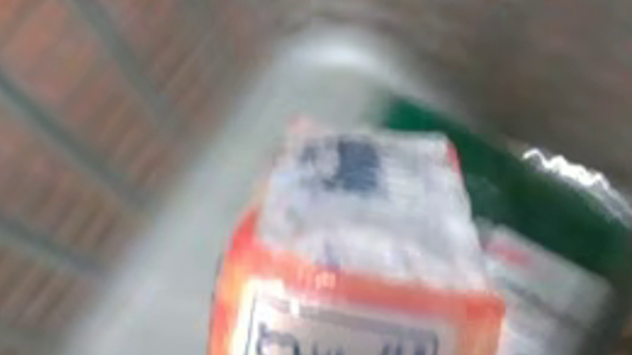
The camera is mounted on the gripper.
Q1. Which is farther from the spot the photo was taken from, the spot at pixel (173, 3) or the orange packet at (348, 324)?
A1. The spot at pixel (173, 3)

